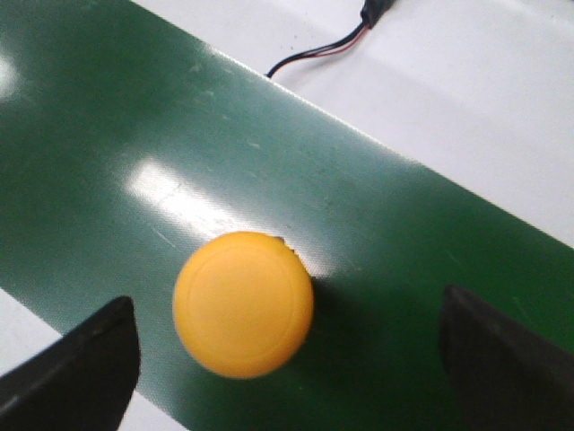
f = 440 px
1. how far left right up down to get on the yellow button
Left: 1.4 centimetres, up: 0.7 centimetres.
